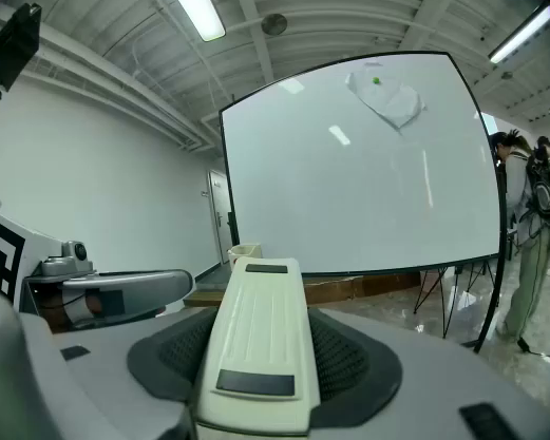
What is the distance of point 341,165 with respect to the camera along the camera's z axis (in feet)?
1.898

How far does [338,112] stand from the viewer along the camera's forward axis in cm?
56.1

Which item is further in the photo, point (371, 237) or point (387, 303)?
point (387, 303)

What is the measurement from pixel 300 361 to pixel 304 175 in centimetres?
63.5

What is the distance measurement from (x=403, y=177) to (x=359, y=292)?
5.472 feet

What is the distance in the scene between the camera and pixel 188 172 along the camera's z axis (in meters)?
2.529

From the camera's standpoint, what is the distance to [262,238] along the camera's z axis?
0.731m

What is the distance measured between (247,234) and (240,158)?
37.5 centimetres

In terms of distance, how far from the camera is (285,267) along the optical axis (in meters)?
0.112

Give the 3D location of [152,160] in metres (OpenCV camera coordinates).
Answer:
(-1.649, -0.834, 1.769)

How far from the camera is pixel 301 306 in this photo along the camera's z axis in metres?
0.088

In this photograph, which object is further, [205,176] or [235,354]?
[205,176]

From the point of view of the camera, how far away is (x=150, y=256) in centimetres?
157.0

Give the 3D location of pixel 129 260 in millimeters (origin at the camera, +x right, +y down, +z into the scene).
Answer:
(-1548, 415, 1284)

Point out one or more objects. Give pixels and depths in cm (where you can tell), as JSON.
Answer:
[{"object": "person", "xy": [530, 233]}, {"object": "eraser", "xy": [258, 317], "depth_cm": 7.8}]

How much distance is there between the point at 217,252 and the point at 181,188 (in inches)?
58.38

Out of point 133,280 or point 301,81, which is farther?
point 301,81

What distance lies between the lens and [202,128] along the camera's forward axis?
7.150 feet
